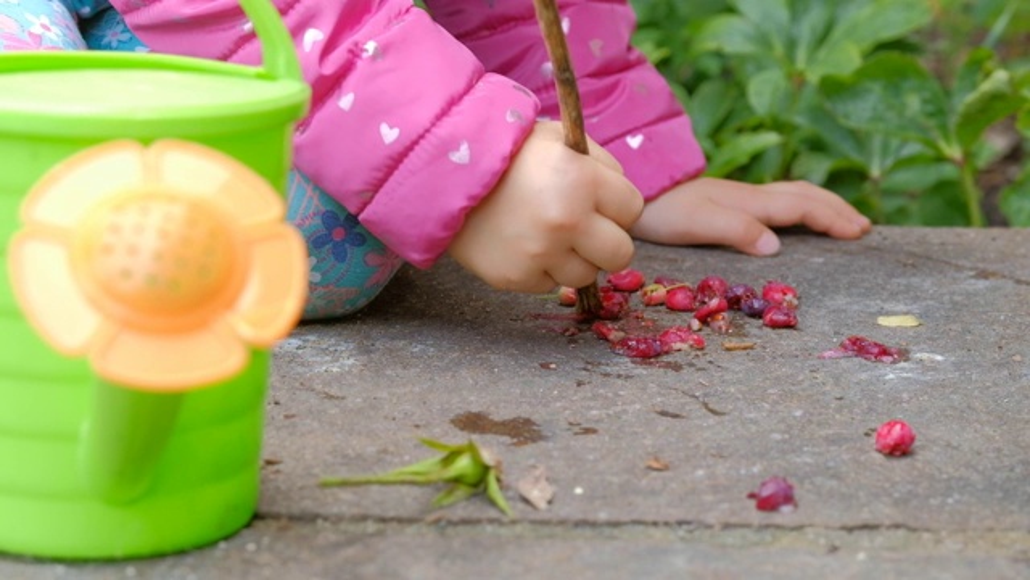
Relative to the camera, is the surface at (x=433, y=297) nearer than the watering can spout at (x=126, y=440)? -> no
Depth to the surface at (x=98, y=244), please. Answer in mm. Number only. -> 628
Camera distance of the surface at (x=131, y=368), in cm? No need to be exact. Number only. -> 63
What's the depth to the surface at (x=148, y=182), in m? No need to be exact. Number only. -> 0.64
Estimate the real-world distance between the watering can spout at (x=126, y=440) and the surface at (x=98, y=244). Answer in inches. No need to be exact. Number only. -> 3
